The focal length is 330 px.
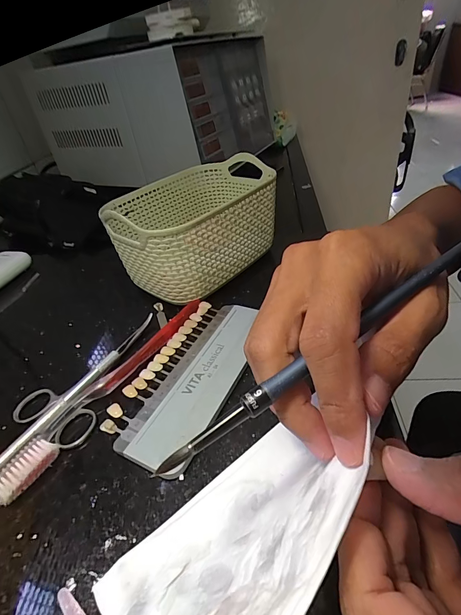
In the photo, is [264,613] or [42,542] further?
[42,542]

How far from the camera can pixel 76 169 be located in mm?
707

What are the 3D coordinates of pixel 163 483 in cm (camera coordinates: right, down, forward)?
(-3.8, 9.9, 18.3)

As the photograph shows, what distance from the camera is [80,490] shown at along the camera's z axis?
18.6 centimetres

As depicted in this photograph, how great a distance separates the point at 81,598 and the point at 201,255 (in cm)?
22.3

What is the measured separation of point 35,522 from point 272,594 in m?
0.139

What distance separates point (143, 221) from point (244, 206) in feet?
0.402

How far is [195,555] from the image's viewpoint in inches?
5.93

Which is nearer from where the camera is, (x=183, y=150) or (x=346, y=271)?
(x=346, y=271)

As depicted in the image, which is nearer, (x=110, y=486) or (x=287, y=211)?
(x=110, y=486)

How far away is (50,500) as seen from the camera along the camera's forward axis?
184 mm

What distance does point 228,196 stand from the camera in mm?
399

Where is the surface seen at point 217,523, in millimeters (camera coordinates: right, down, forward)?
(-6, 106, 159)

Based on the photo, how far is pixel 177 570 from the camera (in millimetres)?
146

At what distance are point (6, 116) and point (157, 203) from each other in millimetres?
601

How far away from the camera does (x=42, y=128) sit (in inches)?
25.97

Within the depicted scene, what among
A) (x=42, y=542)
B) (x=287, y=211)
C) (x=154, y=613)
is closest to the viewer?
(x=154, y=613)

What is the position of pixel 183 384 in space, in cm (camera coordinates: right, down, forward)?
(-3.3, 5.4, 22.9)

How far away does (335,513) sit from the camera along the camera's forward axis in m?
0.107

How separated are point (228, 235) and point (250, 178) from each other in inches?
4.21

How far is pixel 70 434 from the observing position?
21.5 cm

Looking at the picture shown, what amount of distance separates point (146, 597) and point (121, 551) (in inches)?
1.09

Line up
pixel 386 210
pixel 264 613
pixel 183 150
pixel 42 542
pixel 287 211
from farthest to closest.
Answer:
pixel 386 210 > pixel 287 211 > pixel 183 150 > pixel 42 542 > pixel 264 613
